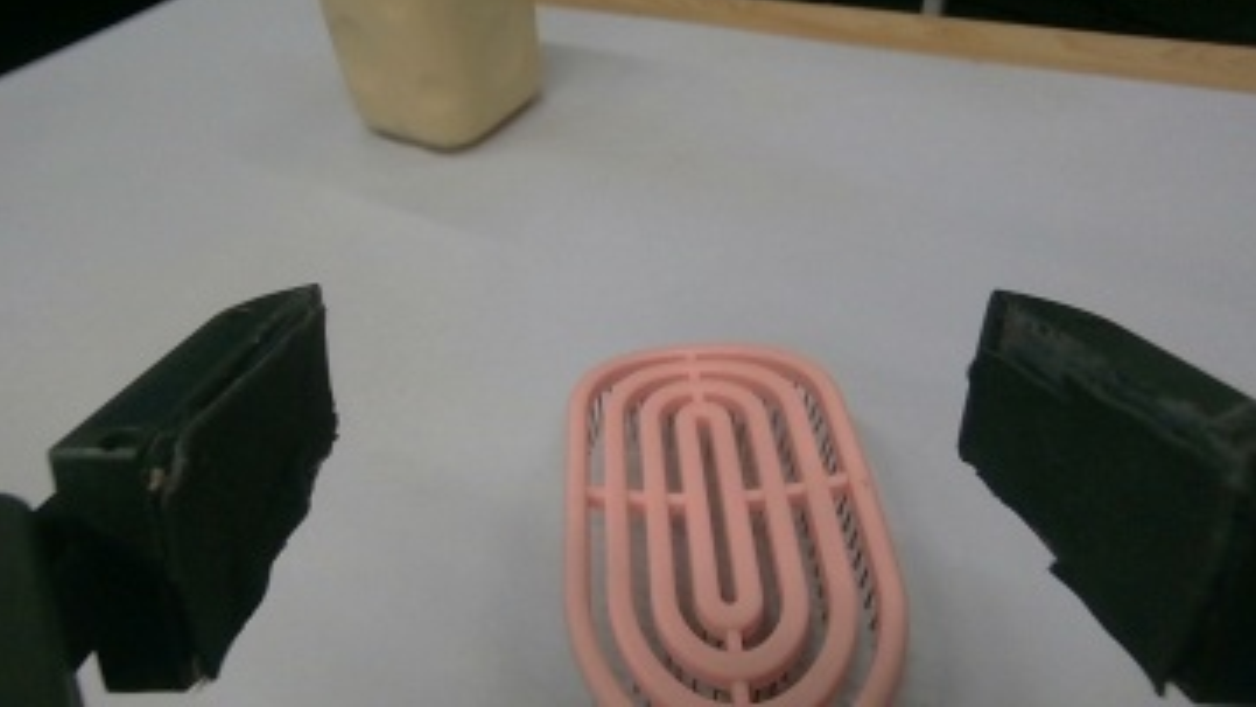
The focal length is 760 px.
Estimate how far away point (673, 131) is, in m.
0.37
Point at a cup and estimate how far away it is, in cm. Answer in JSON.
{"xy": [425, 5], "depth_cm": 32.7}
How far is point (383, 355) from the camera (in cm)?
27.9
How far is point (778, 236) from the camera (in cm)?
30.2
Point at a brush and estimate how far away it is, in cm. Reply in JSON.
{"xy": [736, 516], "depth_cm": 17.7}
